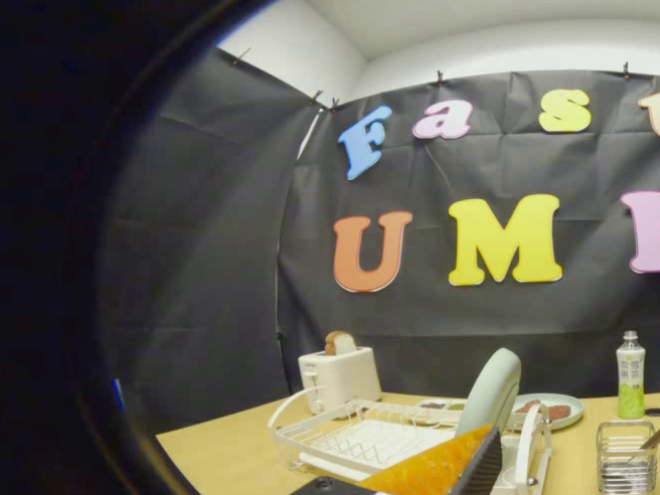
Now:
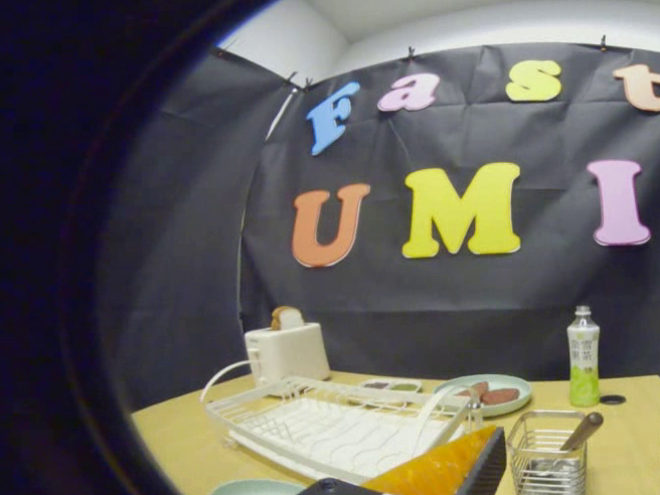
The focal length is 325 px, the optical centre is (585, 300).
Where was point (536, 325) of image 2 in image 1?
[579, 347]
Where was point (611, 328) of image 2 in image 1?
[652, 349]
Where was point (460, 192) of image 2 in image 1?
[503, 223]
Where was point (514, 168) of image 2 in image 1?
[554, 200]
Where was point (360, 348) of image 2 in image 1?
[409, 371]
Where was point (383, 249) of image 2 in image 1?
[428, 276]
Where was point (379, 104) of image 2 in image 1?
[414, 130]
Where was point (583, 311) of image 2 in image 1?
[630, 335]
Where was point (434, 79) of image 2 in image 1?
[467, 107]
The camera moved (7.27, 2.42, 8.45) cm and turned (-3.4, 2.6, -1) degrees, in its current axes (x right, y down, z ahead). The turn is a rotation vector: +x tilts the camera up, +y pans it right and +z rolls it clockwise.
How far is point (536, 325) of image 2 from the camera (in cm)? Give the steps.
Match in image 1: (579, 347)
Lens distortion: too large to triangulate
Estimated depth ~ 89.1 cm
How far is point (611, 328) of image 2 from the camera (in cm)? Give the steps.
Match in image 1: (652, 349)
Lens distortion: too large to triangulate
Estimated depth ~ 92.6 cm
